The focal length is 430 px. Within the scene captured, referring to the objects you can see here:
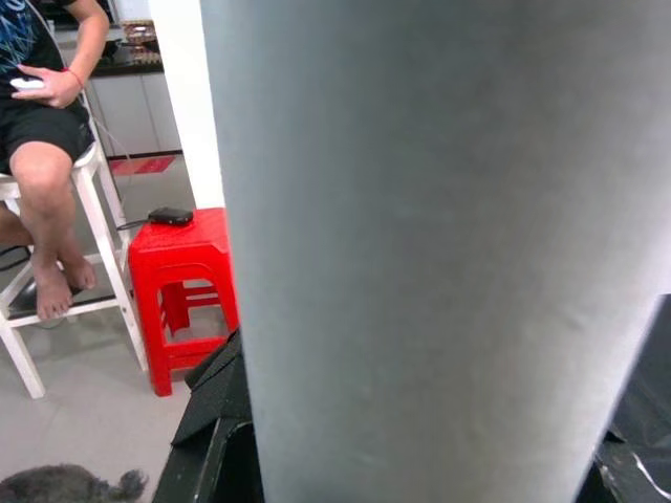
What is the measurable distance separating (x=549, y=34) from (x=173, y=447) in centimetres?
7.0

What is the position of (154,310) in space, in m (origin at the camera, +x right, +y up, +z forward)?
(-0.476, -0.162, 1.098)

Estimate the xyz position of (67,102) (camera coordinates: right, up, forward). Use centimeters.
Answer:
(-67.6, 36.8, 105.1)

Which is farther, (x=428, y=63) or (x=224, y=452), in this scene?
(x=224, y=452)

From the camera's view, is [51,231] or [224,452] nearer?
[224,452]

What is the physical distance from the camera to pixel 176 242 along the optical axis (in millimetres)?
1054

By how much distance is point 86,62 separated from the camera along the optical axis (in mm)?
1059

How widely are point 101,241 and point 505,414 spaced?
1256 mm

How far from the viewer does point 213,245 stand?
104.0 centimetres

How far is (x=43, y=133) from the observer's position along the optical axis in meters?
0.994

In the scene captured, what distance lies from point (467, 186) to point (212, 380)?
5.6 cm

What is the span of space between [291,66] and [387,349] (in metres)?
0.033

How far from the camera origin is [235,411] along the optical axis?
0.065 metres

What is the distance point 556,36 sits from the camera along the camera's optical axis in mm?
36

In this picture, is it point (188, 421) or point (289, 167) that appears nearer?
point (289, 167)

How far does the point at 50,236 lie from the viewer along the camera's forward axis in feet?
3.711

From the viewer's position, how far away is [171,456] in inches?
2.43

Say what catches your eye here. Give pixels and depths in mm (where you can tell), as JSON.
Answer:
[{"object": "leg", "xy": [418, 240], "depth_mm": 44}, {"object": "seated person", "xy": [41, 135], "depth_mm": 989}, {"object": "red stool", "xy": [189, 283]}]
